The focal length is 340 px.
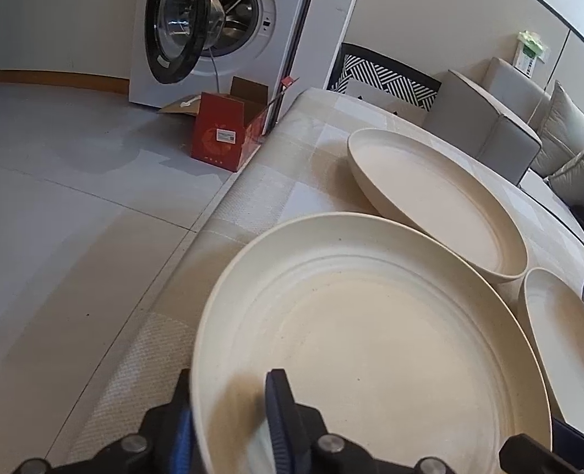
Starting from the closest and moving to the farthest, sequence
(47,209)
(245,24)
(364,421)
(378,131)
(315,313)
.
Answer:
(364,421), (315,313), (378,131), (47,209), (245,24)

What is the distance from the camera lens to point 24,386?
0.410m

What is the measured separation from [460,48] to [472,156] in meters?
0.800

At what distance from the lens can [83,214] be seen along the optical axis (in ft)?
2.452

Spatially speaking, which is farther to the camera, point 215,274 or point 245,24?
point 245,24

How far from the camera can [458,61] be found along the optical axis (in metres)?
1.358

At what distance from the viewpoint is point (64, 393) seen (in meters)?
0.436

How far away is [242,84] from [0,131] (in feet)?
3.245

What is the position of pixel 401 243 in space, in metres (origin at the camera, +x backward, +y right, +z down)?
(-0.196, 0.066, 0.002)

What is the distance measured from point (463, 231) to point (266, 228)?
0.199 metres

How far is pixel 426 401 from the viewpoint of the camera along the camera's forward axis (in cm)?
14.3

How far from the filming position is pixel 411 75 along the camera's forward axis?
1.463 meters

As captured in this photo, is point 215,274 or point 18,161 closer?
point 215,274

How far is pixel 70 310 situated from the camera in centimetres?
55.4

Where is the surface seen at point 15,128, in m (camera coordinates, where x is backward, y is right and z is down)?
(-0.971, -1.064, -0.501)

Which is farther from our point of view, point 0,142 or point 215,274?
point 0,142

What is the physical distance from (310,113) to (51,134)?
3.638ft

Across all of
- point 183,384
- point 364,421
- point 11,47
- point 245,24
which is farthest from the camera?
point 11,47

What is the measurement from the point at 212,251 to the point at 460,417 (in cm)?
16.0

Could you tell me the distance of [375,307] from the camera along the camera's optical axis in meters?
0.173

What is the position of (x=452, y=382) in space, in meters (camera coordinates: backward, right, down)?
(-0.156, 0.091, 0.073)

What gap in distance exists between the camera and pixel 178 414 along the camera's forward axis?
0.265ft

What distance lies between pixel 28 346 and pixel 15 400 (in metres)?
0.115
